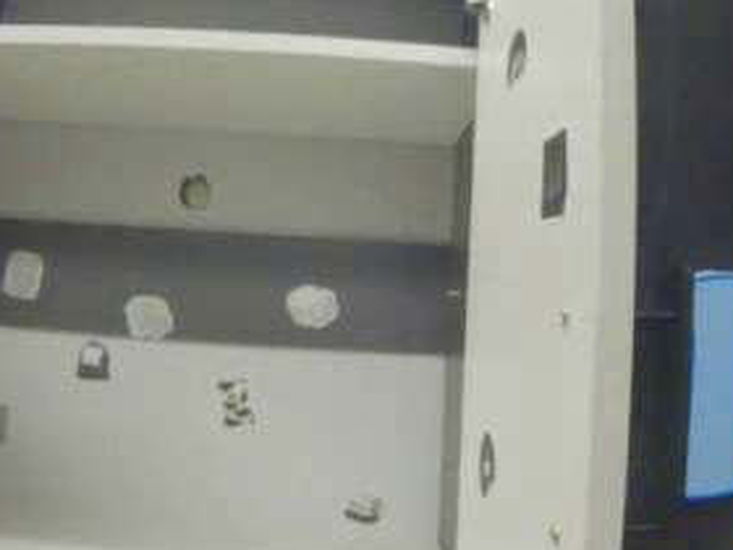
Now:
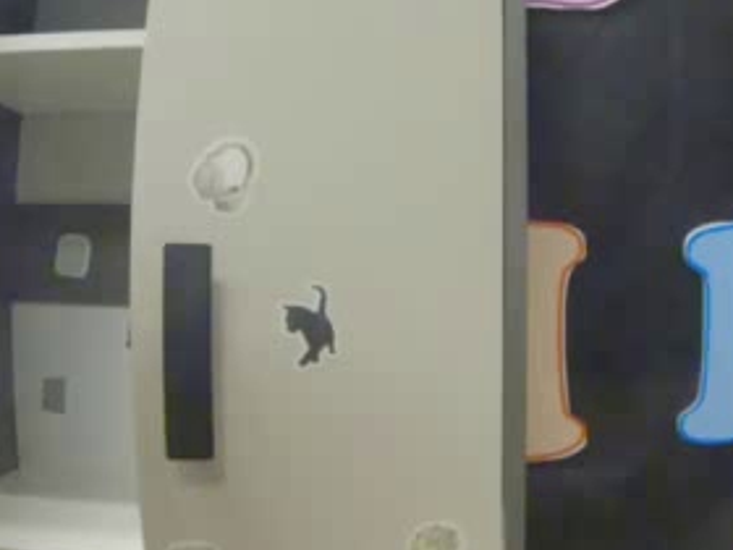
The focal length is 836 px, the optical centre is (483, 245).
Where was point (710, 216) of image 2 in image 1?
[698, 264]
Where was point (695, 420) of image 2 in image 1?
[676, 474]
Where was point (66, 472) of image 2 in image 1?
[6, 508]
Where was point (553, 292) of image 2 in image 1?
hidden
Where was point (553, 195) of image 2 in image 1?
hidden
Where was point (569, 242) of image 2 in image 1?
hidden
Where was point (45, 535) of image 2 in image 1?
out of view
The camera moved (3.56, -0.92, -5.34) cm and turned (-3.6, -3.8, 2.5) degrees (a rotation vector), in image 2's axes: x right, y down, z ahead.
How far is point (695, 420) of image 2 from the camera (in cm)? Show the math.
Same point in image 1: (676, 474)
Lens distortion: too large to triangulate
Depth by eye ≈ 102.3 cm
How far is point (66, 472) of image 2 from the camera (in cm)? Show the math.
Same point in image 1: (6, 508)
Lens distortion: too large to triangulate
Depth by eye ≈ 81.0 cm
